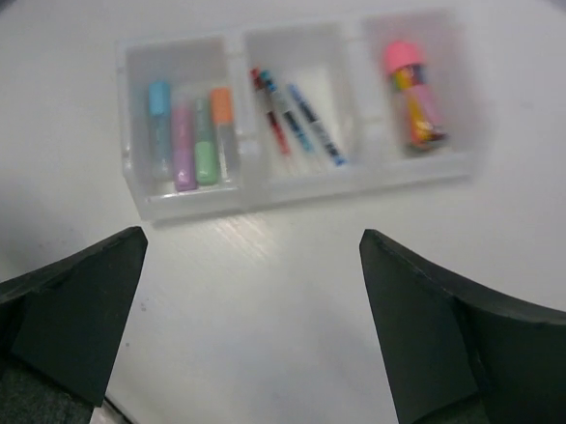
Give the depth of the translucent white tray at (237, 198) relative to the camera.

388 mm.

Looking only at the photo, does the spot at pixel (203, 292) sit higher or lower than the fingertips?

The spot at pixel (203, 292) is lower in the photo.

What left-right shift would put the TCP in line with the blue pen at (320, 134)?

It's 66 mm right.

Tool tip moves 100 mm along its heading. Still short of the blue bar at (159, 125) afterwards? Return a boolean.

true

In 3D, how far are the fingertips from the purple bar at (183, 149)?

That's about 301 mm.

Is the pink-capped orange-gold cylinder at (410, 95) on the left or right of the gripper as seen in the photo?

Confirmed: right.

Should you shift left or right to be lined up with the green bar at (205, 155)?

Left, that's it.

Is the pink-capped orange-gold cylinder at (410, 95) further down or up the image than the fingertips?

In the image, the pink-capped orange-gold cylinder at (410, 95) appears further up.

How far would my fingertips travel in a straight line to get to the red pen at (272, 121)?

I'd put it at 303 mm.

